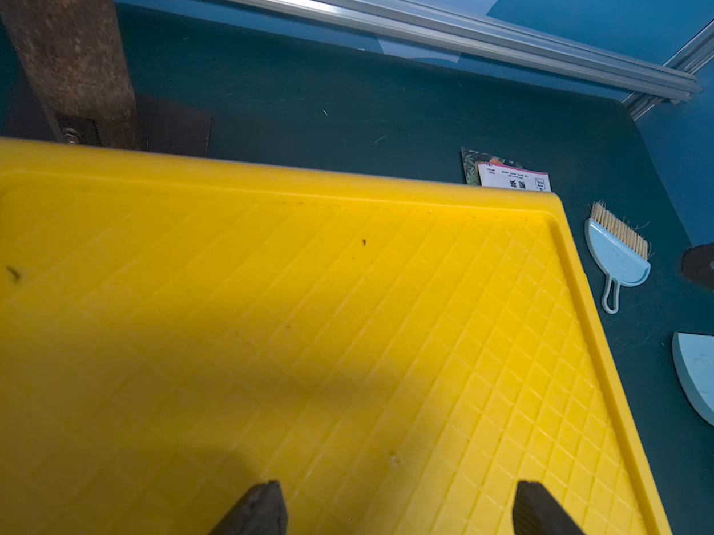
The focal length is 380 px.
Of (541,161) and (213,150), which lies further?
(541,161)

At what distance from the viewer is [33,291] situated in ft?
0.34

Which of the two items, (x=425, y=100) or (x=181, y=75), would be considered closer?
(x=181, y=75)

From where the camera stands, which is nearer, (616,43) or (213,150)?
(213,150)

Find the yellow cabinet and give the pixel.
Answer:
(274,316)

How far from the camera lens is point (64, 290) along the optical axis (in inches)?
4.16

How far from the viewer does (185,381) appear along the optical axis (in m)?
0.11

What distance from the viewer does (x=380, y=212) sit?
0.14 meters

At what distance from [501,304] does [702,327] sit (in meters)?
0.56

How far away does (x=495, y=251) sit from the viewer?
148mm

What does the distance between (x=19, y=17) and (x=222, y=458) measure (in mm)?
224

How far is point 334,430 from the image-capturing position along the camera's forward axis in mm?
110

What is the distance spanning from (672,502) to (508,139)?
0.43m

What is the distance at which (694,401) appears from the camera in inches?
16.92

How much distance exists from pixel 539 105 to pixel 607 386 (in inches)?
19.72

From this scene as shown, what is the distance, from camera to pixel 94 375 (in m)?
0.10

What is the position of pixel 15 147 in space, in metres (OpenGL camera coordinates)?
(-0.088, 0.030, -0.110)

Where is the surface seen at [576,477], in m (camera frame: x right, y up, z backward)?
(0.076, -0.067, -0.125)
